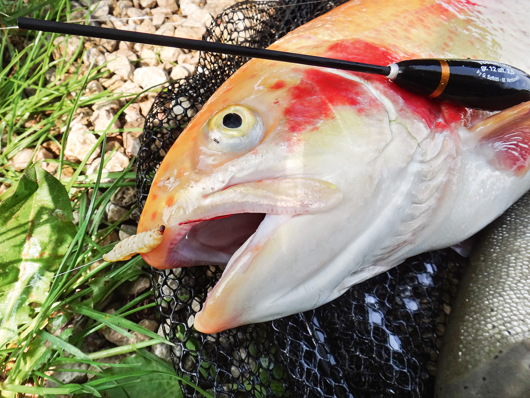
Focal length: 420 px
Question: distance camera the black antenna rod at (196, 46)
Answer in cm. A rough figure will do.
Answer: 15 cm

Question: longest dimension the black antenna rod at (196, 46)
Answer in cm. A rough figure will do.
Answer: 13 cm

